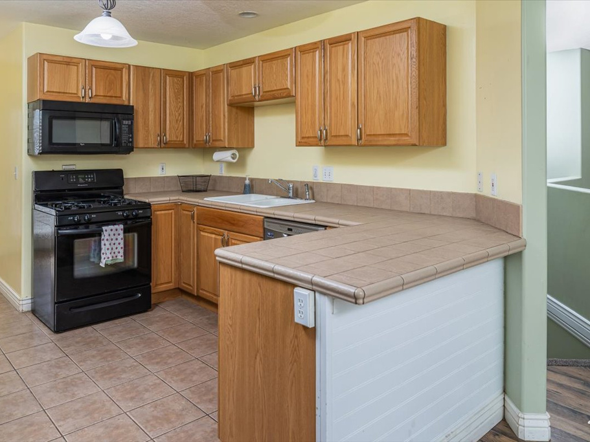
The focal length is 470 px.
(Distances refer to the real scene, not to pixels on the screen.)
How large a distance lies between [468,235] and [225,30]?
2883 mm

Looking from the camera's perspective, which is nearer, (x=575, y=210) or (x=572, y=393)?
(x=572, y=393)

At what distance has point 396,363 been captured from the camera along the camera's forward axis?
1680 millimetres

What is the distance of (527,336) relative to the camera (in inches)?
84.5

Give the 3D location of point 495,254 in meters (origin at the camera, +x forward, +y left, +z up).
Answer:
(1.96, -0.83, -0.14)

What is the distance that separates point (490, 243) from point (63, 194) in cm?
336

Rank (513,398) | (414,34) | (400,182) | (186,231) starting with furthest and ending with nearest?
1. (186,231)
2. (400,182)
3. (414,34)
4. (513,398)

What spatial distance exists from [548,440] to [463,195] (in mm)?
1353

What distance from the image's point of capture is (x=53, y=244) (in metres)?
3.37

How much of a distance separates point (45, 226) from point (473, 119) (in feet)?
10.1

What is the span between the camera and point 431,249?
192 centimetres

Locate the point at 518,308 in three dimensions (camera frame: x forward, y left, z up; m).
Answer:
(2.17, -1.02, -0.40)

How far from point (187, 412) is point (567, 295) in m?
3.71

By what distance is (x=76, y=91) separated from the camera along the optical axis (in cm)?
375

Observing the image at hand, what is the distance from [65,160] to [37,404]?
2291 mm

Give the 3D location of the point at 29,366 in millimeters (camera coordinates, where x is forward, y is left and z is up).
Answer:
(2848, 1634, -897)

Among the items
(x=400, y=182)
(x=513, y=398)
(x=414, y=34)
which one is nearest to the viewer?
(x=513, y=398)

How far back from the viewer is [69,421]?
2.24 m

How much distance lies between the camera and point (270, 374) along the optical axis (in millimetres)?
1689

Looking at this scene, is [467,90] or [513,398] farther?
[467,90]

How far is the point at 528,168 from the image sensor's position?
2089 mm

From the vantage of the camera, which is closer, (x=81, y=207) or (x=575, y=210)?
(x=81, y=207)

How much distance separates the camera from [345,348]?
150cm
